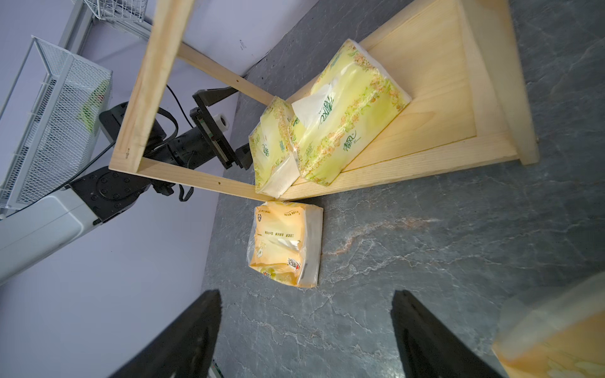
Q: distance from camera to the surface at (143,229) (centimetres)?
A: 54.6 cm.
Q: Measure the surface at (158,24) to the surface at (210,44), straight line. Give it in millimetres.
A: 576 mm.
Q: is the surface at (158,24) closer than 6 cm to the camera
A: Nope.
